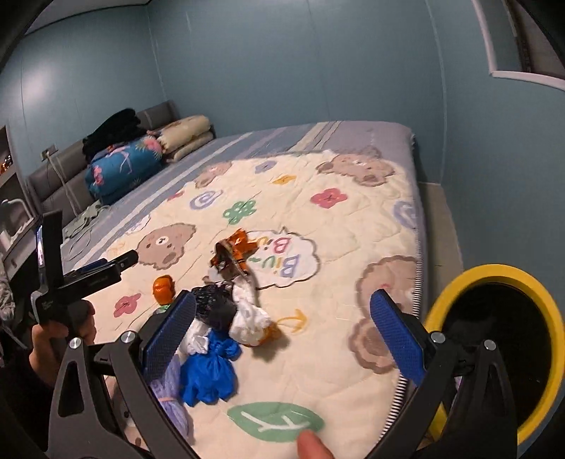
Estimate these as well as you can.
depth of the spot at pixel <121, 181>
About 119.9 centimetres.
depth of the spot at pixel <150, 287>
About 39.9 centimetres.
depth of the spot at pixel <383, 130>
About 107.8 centimetres.
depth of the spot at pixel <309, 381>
About 19.8 centimetres.
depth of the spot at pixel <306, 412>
About 16.6 centimetres.
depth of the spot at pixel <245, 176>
About 73.1 centimetres.
